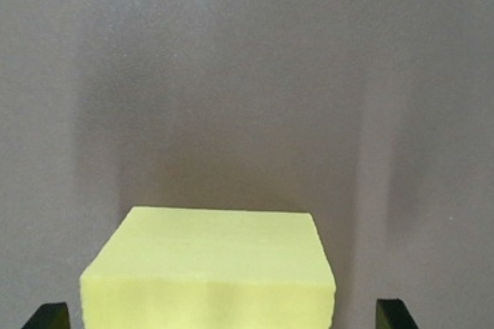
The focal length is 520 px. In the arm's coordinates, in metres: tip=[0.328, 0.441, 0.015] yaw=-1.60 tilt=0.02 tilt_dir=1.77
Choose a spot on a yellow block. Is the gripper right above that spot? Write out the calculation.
Yellow block: pixel (208, 305)
Going straight down, the gripper lands at: (223, 309)
Offset right in the image ≈ 0.000 m
Offset up in the image ≈ 0.021 m
Image right, in the arm's axes = (cos(yaw), sin(yaw)) = (cos(-1.60), sin(-1.60)) = (-0.029, -1.000)
Image up, in the arm's axes = (-sin(yaw), cos(yaw)) = (1.000, -0.029)
Move = offset right × image right + offset up × image up = 0.000 × (-0.029, -1.000) + 0.021 × (1.000, -0.029) = (0.021, -0.001) m
Target = tip + move = (0.328, 0.441) + (0.021, -0.001) = (0.349, 0.440) m
Distance to move = √(0.021² + (-0.001)²) = 0.021 m
Lined up (within 0.02 m)? 0.021 ≥ 0.02, so no
